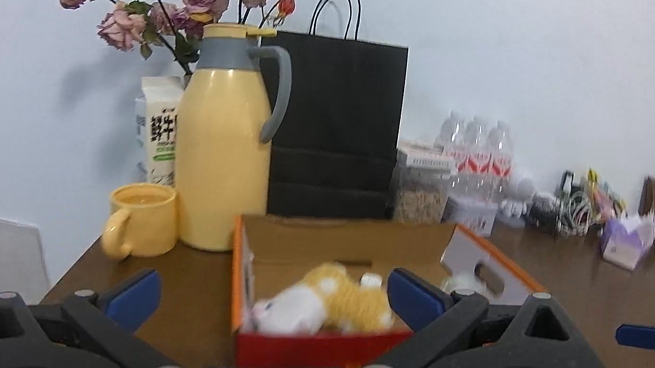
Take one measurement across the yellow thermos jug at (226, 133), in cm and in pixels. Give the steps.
Physical size: about 31.4 cm
Opposite edges: (203, 248), (249, 25)
Size in the image = sqrt((249 - 203)^2 + (248 - 25)^2) = 228 px
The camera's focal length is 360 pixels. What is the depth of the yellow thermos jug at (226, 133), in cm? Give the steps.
Depth = focal length * physical size / size in the image = 360 * 31.4 / 228 = 49.6 cm
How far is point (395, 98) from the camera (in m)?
0.573
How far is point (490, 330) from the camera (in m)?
0.079
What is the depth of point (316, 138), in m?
0.609
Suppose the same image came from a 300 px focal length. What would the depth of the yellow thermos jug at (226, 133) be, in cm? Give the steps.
Depth = focal length * physical size / size in the image = 300 * 31.4 / 228 = 41.3 cm
